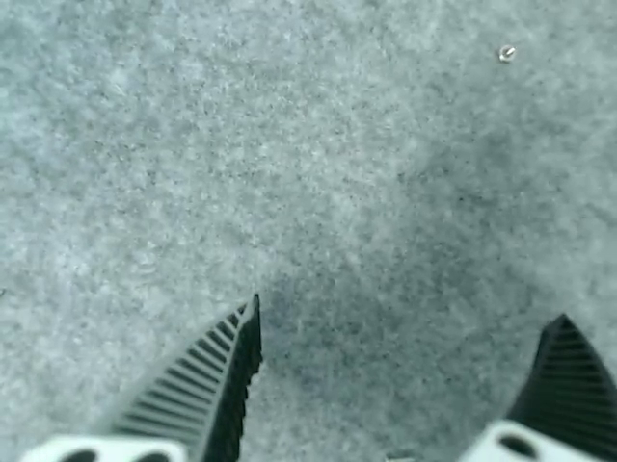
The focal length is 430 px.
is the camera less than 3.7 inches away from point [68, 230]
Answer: nope
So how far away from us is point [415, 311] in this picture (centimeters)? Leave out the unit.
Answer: 14.0
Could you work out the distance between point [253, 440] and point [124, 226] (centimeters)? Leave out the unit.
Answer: 7.6
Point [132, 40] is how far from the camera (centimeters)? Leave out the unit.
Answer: 12.6
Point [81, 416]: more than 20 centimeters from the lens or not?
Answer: nope
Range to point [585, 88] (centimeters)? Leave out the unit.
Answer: 14.4
